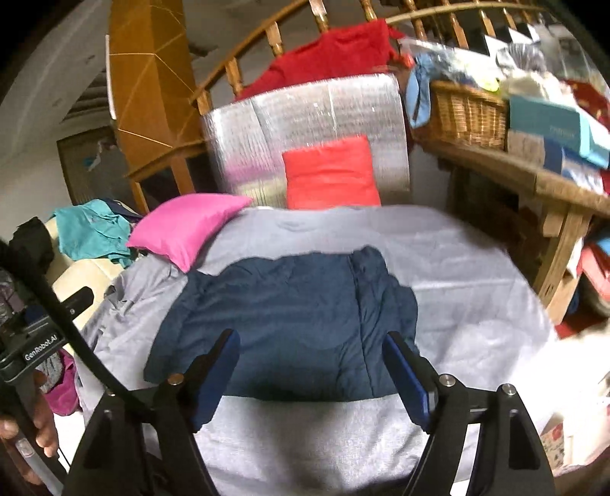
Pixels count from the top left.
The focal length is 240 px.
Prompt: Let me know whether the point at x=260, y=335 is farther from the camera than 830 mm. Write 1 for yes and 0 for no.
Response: 0

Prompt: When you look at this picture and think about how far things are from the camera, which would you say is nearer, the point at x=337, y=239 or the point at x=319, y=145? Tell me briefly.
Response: The point at x=337, y=239 is closer to the camera.

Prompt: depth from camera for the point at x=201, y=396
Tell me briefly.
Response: Maybe 69 mm.

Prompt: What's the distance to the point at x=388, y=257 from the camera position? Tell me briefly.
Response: Estimated at 544 mm.

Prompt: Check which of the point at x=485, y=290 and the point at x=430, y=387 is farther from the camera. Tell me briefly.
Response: Looks like the point at x=485, y=290.

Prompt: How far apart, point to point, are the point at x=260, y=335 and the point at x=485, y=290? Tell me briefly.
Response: Estimated: 444 mm.

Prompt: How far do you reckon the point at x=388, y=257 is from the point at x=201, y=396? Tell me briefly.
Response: Around 533 mm.

